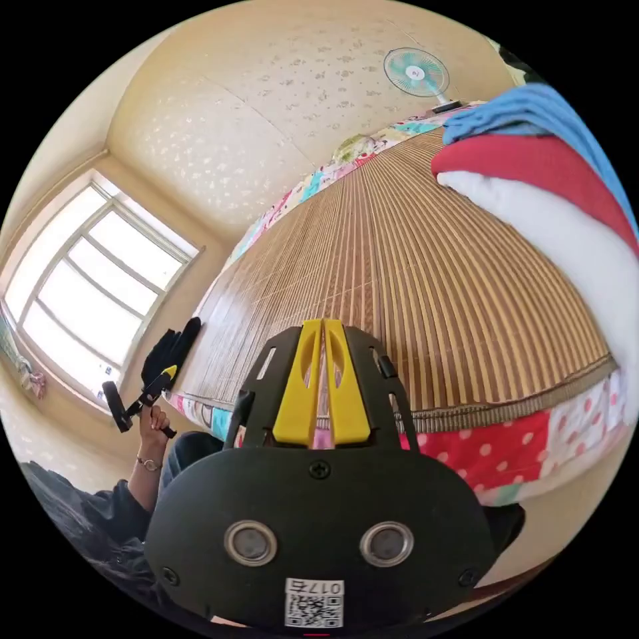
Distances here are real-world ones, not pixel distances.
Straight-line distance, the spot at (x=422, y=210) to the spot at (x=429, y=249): 96 millimetres.
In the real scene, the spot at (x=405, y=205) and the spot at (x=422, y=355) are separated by 252 millimetres, point to point.
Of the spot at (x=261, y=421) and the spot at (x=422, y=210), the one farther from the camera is the spot at (x=422, y=210).
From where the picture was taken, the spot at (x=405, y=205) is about 243 millimetres away.
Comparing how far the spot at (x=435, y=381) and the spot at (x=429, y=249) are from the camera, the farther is the spot at (x=429, y=249).
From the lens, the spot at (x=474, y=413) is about 82 millimetres away.
